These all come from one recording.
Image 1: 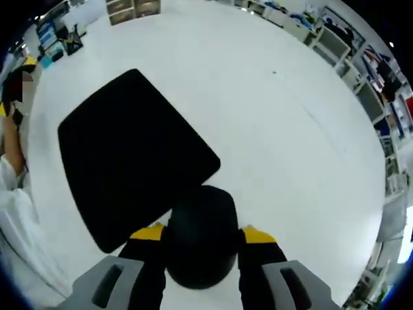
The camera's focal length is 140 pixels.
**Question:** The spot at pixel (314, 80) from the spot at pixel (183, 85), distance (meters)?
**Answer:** 0.389 m

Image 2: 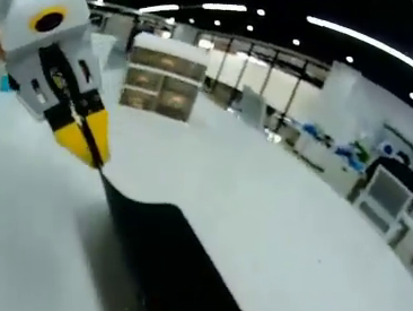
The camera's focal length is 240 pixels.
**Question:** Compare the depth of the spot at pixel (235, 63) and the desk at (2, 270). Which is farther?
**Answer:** The spot at pixel (235, 63)

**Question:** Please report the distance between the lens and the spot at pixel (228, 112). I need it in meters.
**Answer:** 1.343 m

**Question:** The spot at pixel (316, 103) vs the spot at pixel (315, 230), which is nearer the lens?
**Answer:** The spot at pixel (315, 230)

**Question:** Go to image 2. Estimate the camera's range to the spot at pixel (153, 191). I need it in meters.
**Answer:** 0.359 m

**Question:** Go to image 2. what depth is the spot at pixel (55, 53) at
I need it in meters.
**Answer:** 0.175 m

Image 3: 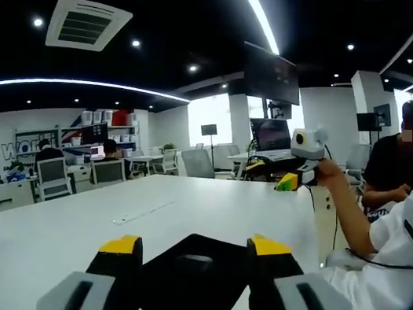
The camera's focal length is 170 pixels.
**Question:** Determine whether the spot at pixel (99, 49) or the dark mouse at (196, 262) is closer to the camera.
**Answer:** The dark mouse at (196, 262)

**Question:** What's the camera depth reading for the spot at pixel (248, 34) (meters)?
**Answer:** 2.320 m

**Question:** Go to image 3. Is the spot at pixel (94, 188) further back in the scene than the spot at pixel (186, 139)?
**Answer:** No

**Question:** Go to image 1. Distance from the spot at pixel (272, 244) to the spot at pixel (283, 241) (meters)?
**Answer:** 0.121 m

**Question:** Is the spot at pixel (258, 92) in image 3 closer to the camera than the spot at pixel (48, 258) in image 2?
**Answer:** No

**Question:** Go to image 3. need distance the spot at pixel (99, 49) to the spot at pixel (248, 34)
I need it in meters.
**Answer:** 2.435 m

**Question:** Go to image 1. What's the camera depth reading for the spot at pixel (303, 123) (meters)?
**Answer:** 0.225 m

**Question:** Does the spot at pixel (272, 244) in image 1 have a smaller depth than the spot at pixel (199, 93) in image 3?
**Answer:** Yes

